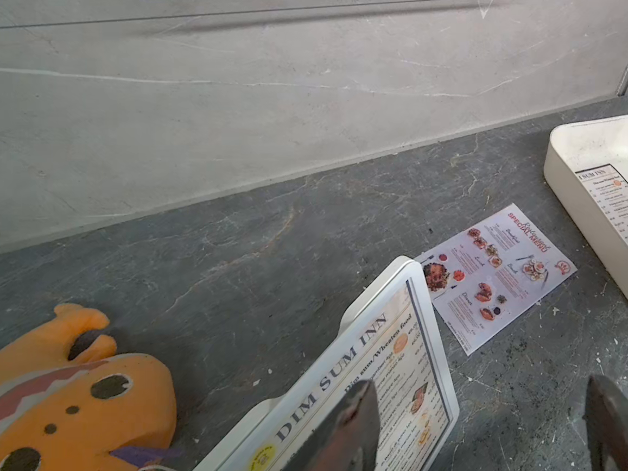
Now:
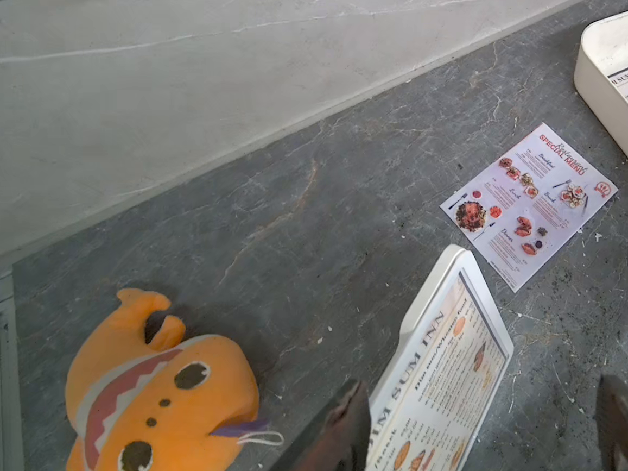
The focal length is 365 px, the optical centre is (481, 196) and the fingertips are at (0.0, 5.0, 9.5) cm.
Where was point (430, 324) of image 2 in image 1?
[371, 323]
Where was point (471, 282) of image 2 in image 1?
[418, 301]
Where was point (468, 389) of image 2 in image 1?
[402, 432]
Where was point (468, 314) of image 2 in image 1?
[412, 335]
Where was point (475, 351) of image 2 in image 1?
[415, 386]
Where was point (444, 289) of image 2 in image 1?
[389, 291]
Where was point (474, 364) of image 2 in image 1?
[412, 404]
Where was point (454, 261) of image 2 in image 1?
[402, 268]
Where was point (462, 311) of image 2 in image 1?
[406, 326]
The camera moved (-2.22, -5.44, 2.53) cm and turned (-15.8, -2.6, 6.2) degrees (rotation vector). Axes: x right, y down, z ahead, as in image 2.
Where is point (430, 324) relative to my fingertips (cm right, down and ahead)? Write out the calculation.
Match in image 1: (371, 323)
Lens distortion: small
With the camera's turn undone = (371, 323) rotated by (15.8, 2.6, -6.2) degrees = (403, 226)
Shift in y = 226 - 324 = -98 px
Pixels from centre = 226 - 196 = 30 px
Depth = (focal length * move down - pixels from centre * move ahead) / shift = (365 * (-5.44) - 30 * 2.53) / (-98) = (-1985.6 - 75.9) / (-98) = -2061.5 / (-98) = 21.0 cm
Right of the camera ≈ -2.9 cm
Down from the camera ≈ 6.9 cm
From the fingertips = (right, down, depth) - fingertips = (-2.9, 6.9, 21.0) - (0.0, 5.0, 9.5) = (-2.9, 1.9, 11.5) cm
Between the fingers? no
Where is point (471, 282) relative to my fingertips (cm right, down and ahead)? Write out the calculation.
Match in image 1: (418, 301)
Lens distortion: small
With the camera's turn undone = (418, 301) rotated by (15.8, 2.6, -6.2) degrees = (443, 202)
Shift in y = 202 - 282 = -80 px
Pixels from centre = 202 - 196 = 6 px
Depth = (focal length * move down - pixels from centre * move ahead) / shift = (365 * (-5.44) - 6 * 2.53) / (-80) = (-1985.6 - 15.18) / (-80) = -2000.78 / (-80) = 25.0 cm
Right of the camera ≈ -0.7 cm
Down from the camera ≈ 5.6 cm
From the fingertips = (right, down, depth) - fingertips = (-0.7, 5.6, 25.0) - (0.0, 5.0, 9.5) = (-0.7, 0.6, 15.5) cm
Between the fingers? no
